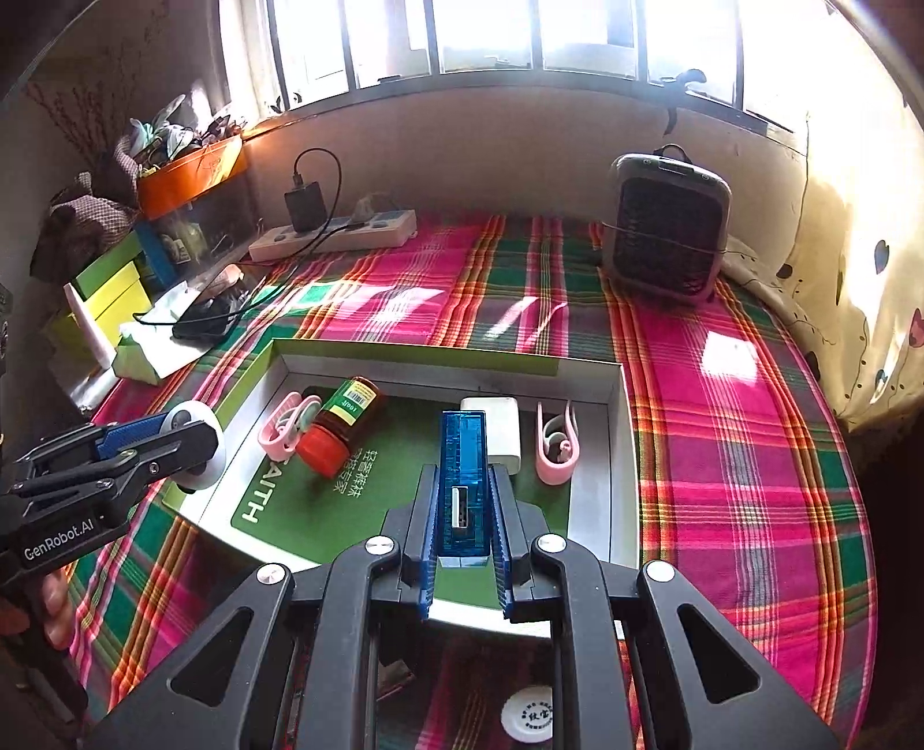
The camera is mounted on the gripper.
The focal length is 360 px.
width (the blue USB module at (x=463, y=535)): 0.6 in
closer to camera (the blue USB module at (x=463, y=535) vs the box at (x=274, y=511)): The blue USB module
